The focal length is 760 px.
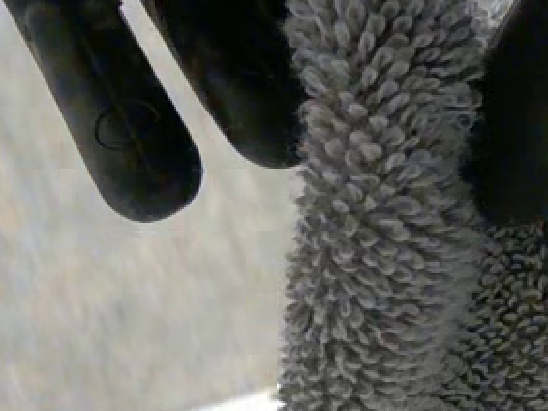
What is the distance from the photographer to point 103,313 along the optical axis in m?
0.616

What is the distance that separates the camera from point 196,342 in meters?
0.639

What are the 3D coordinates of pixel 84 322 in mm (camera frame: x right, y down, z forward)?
(-145, 91, 613)

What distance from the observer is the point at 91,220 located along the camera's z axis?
605mm

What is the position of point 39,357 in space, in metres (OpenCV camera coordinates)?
(-0.177, 0.116, 0.607)

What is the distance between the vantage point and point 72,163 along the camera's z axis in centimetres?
59.5

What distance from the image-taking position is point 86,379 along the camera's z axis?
2.028 feet

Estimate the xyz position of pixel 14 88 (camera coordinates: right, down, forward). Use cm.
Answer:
(-18.6, -8.5, 57.8)

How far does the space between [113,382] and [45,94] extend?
230 millimetres

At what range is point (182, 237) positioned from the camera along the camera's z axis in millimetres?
625

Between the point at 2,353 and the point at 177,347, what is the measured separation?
0.129 m

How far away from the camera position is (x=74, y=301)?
23.97 inches

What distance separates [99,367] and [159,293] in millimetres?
73

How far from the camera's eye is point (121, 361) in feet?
2.047

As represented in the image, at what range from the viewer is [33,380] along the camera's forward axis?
60.8cm
